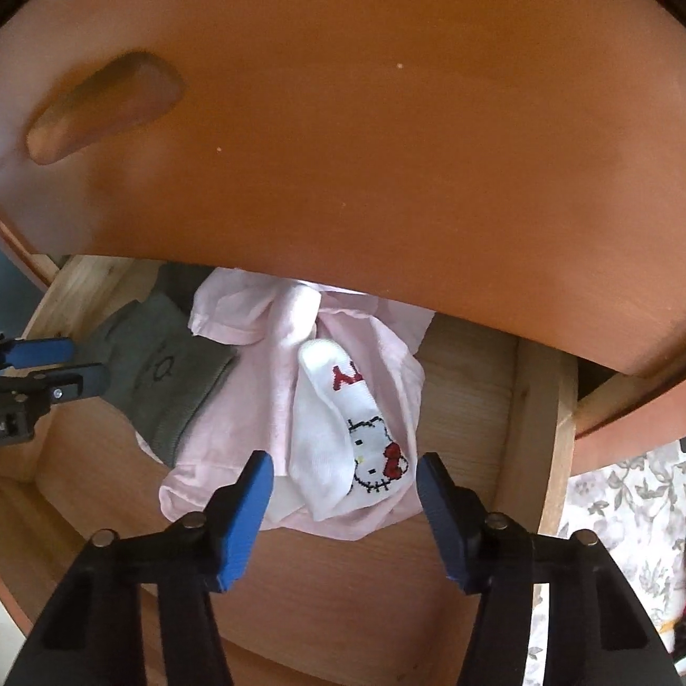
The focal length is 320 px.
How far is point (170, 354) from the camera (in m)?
0.185
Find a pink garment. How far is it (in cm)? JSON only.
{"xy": [258, 313], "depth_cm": 15.3}
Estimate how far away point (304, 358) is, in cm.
13.6
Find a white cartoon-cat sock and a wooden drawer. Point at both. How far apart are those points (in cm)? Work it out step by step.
White cartoon-cat sock: at (346, 463), depth ≈ 13.3 cm
Wooden drawer: at (369, 610), depth ≈ 14.1 cm
Gap across the image ≈ 9.2 cm
Depth gap = 14.1 - 13.3 = 0.8 cm
Total distance = √(gap across the image² + depth gap²) = √(9.2² + 0.8²) = 9.2 cm
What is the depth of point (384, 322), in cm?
16.3
